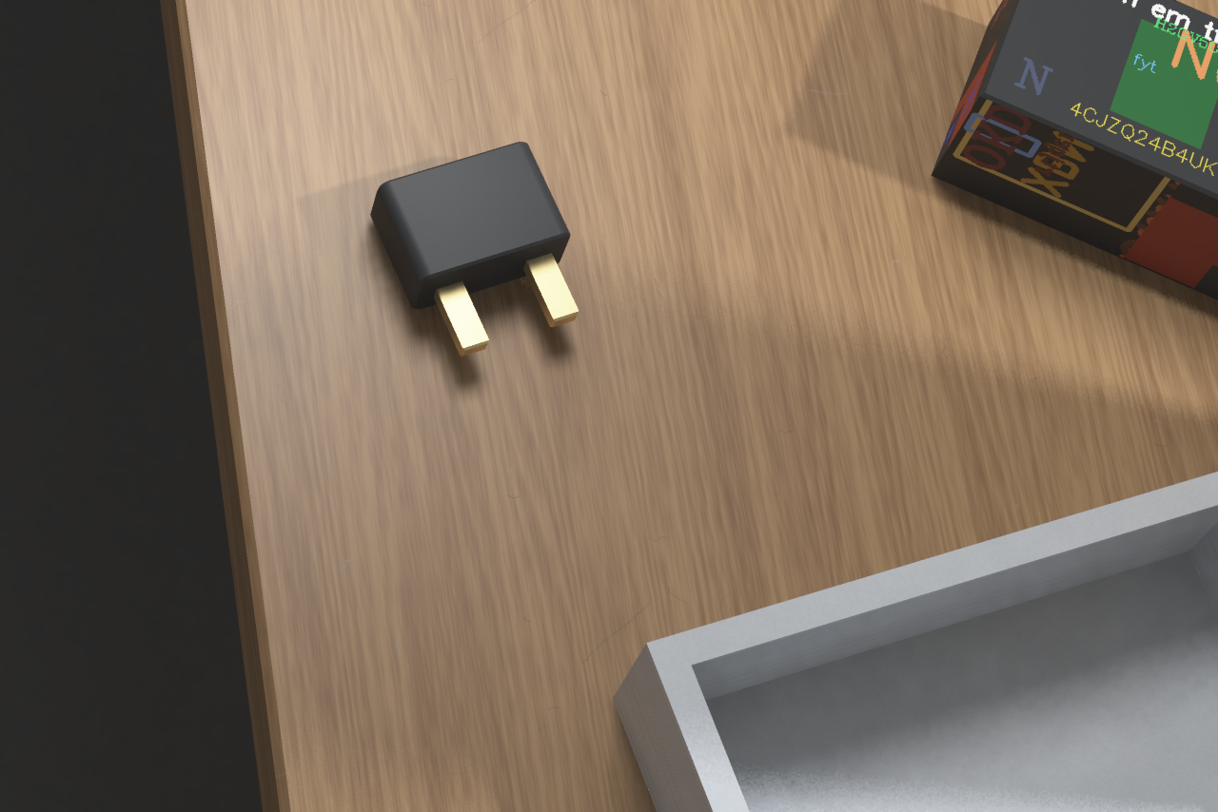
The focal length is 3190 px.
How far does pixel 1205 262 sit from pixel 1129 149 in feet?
0.13

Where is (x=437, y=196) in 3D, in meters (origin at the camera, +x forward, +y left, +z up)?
(0.706, 0.038, 0.046)

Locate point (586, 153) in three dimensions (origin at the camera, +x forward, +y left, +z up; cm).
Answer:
(73.8, 0.5, 5.8)

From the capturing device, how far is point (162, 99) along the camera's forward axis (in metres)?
1.49

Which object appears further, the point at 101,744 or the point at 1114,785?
the point at 101,744

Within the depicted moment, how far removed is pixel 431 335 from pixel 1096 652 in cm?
16.4

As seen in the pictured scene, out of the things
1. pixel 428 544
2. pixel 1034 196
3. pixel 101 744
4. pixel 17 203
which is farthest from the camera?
pixel 17 203

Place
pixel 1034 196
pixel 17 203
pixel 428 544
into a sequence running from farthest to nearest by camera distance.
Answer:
1. pixel 17 203
2. pixel 1034 196
3. pixel 428 544

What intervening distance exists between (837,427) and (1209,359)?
9.4cm

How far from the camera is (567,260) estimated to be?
72.6 cm

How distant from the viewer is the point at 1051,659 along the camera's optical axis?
0.70 meters

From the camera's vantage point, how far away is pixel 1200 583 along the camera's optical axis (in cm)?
72.0

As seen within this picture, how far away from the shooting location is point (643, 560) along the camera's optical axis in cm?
69.9

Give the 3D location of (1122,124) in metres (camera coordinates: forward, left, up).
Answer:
(0.723, -0.116, 0.064)

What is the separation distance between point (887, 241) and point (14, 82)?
0.81 metres

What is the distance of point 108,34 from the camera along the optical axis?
1.49 metres

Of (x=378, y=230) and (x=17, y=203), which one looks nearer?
(x=378, y=230)

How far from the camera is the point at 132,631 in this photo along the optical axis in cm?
137.7

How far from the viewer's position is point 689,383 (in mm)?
719

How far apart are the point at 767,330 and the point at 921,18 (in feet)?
0.32

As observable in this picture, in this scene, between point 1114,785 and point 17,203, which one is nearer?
point 1114,785

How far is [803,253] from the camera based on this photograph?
0.74 m

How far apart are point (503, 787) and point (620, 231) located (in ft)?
0.45
